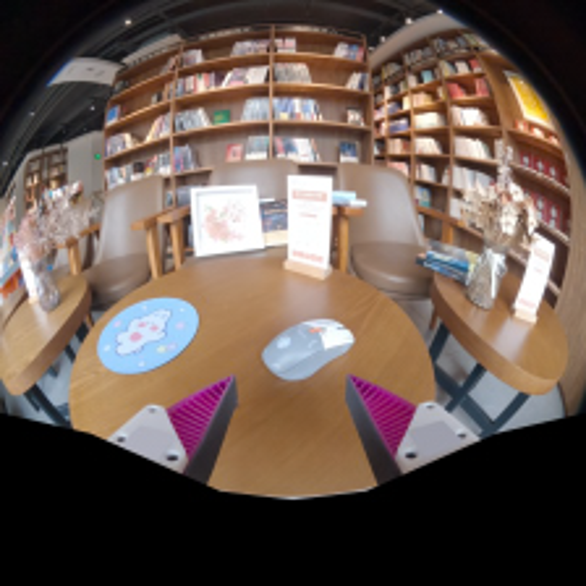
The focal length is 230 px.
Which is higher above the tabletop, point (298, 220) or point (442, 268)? Point (298, 220)
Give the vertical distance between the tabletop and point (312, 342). 3.5 centimeters
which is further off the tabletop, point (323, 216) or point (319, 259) Point (323, 216)
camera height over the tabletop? 22.8 centimeters
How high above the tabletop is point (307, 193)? 17.9 centimeters
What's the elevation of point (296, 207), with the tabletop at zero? 14.6 centimeters
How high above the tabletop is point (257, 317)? 0.0 centimeters
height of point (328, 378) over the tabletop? 0.0 centimeters
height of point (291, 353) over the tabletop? 2.8 centimeters
